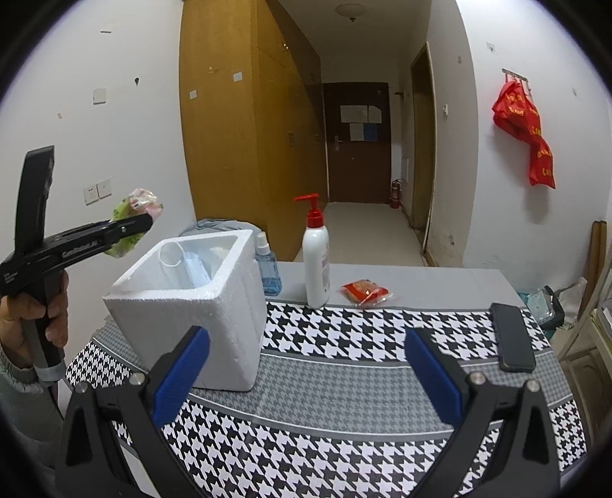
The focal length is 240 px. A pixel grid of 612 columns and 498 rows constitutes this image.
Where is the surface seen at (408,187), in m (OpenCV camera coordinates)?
(1.364, -0.981, 2.830)

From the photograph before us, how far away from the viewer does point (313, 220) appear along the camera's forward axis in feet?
1.214

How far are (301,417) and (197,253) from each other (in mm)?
285

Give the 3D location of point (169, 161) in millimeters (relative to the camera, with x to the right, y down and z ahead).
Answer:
(-913, -664, 1269)

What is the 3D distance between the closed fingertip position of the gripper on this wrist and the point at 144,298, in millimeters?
185

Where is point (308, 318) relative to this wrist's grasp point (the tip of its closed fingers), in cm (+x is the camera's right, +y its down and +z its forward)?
(0.2, 6.5, 27.3)

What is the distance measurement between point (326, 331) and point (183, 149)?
1.633 meters

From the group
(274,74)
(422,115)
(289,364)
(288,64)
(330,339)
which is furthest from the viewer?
(422,115)

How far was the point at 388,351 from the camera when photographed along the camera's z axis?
1.049ft

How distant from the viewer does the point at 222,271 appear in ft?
0.790

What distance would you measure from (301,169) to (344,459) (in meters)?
2.369

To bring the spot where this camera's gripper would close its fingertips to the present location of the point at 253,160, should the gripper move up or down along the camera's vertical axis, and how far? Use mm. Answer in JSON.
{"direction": "up", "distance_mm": 658}

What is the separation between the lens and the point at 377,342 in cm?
33.9

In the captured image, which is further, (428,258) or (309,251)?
(428,258)

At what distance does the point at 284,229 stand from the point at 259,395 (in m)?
1.686

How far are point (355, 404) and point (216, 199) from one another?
158.3 centimetres

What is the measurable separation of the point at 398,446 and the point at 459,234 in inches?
56.51

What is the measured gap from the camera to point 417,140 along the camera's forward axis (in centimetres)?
220.2

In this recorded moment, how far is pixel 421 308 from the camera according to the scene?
0.395 meters

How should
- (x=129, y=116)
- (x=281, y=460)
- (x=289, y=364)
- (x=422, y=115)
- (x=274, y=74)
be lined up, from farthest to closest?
(x=422, y=115)
(x=274, y=74)
(x=129, y=116)
(x=289, y=364)
(x=281, y=460)

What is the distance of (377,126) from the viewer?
3135 mm

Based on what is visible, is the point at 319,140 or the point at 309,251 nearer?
the point at 309,251

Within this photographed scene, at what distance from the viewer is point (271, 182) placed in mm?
1555

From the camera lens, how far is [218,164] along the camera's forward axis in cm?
139.8

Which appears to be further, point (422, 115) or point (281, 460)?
point (422, 115)

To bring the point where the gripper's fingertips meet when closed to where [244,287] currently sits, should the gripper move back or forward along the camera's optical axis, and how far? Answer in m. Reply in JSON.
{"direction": "forward", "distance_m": 0.157}

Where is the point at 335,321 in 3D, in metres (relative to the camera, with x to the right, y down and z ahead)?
(0.049, 0.104, 0.393)
